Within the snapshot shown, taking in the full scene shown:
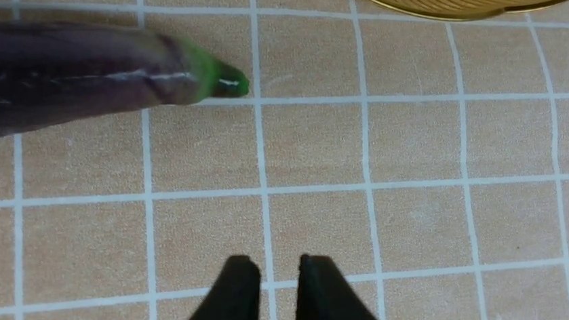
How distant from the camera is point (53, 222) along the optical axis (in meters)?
0.233

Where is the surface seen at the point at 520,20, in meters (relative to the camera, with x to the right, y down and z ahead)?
(0.117, -0.069, 0.308)

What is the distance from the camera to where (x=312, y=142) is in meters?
0.267

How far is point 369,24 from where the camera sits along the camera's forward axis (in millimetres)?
282

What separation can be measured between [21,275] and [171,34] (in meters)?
0.112

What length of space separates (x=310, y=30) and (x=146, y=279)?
12.8 centimetres

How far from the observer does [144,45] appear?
22.6cm

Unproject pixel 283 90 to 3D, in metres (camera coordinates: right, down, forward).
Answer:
(-0.001, -0.030, 0.266)

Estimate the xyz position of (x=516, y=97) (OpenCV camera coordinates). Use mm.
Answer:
(111, -30, 298)

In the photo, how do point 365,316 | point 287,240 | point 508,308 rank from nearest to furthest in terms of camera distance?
point 365,316 < point 287,240 < point 508,308

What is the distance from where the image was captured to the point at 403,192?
10.87 inches

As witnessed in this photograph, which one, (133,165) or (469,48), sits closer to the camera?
(133,165)

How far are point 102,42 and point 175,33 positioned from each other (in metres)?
0.043

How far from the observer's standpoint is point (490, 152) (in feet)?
0.951

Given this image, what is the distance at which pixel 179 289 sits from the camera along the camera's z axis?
0.798 ft

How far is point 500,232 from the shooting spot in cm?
28.7

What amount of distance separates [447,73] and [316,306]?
217 mm

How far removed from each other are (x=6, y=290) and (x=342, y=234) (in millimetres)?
135

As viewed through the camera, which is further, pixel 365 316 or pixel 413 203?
pixel 413 203

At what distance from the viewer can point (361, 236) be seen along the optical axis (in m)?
0.268

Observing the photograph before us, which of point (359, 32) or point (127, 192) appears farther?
point (359, 32)

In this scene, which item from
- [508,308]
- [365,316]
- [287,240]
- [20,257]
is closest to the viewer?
[365,316]

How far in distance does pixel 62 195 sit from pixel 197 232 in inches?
2.15
